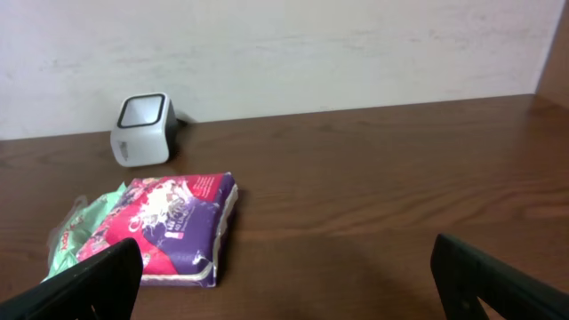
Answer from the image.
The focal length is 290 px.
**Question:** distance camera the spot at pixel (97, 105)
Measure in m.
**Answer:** Around 0.595 metres

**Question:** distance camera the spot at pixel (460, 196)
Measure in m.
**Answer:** Around 0.351 metres

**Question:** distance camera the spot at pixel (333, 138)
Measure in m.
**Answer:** Around 0.506 metres

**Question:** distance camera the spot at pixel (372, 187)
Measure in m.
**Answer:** Around 0.382 metres

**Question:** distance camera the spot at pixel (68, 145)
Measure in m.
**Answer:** Around 0.582 metres

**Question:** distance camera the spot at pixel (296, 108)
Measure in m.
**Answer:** Around 0.612 metres

